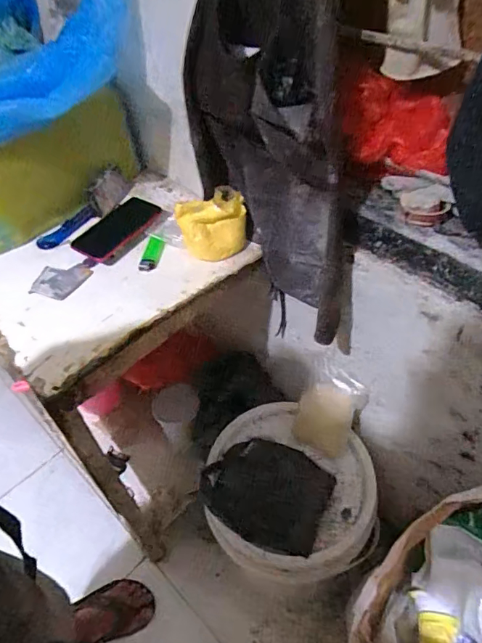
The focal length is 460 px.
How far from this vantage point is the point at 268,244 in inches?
28.94

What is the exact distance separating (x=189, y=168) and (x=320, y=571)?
2.395ft

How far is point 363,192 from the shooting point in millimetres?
702

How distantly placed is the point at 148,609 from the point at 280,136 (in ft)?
3.323

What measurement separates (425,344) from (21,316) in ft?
1.905

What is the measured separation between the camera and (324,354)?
82.1 cm

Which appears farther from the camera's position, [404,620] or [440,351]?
[440,351]

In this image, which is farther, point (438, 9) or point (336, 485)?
point (336, 485)

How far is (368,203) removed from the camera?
0.637m

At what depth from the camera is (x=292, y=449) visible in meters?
0.872

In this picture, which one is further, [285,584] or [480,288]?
[285,584]

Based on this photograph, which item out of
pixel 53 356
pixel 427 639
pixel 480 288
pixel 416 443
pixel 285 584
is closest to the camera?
pixel 427 639

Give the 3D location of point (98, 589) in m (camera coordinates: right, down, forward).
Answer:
(-0.329, 0.619, 1.052)

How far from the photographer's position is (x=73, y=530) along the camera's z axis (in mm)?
1164

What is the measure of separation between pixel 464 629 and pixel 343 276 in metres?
0.434

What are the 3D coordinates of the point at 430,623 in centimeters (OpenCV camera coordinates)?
(18.7, 29.6, 44.8)

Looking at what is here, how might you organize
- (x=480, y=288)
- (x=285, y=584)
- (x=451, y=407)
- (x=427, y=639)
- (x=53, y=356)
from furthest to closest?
(x=285, y=584) > (x=451, y=407) > (x=53, y=356) > (x=480, y=288) > (x=427, y=639)

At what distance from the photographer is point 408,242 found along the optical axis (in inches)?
23.06

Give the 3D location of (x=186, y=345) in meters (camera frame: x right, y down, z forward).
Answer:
(-0.123, 0.055, 1.039)

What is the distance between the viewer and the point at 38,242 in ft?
2.561

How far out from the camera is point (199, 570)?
3.487ft

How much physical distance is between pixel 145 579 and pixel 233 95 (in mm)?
1043

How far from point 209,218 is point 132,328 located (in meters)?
0.199
